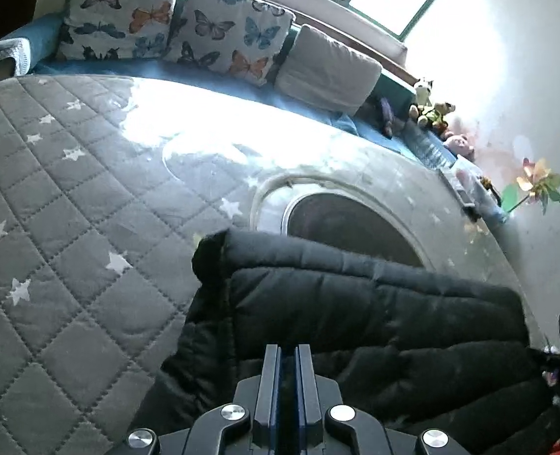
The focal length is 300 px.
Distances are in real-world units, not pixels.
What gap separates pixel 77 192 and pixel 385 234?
1.240 ft

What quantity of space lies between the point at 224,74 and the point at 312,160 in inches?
46.57

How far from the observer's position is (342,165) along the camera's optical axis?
0.487 metres

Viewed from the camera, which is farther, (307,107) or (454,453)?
(307,107)

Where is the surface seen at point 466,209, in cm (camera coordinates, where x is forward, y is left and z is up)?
(66.7, -46.6, 6.2)

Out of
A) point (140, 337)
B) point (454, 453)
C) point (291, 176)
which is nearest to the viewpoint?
point (454, 453)

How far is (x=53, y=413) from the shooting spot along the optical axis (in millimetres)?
124

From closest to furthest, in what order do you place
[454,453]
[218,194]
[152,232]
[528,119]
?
[454,453]
[152,232]
[218,194]
[528,119]

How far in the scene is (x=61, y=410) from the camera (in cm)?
12.8

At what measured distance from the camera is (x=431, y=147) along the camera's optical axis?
1663 millimetres

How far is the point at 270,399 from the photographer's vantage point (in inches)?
3.08

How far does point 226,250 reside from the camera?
0.520 ft

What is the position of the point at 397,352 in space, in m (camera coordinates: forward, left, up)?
(0.160, -0.071, -0.073)

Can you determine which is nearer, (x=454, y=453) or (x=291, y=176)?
(x=454, y=453)

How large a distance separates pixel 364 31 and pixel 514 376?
101.53 inches

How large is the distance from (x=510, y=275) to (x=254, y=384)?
0.724m

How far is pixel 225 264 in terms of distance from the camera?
154mm

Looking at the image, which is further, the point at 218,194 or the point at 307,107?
the point at 307,107

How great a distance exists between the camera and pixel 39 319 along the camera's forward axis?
0.517 feet

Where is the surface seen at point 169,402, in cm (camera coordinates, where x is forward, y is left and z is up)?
(12.6, 5.7, -8.5)

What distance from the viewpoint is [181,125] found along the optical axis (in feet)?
1.240

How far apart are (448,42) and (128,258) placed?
2.631 metres

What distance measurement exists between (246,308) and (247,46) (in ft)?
5.019
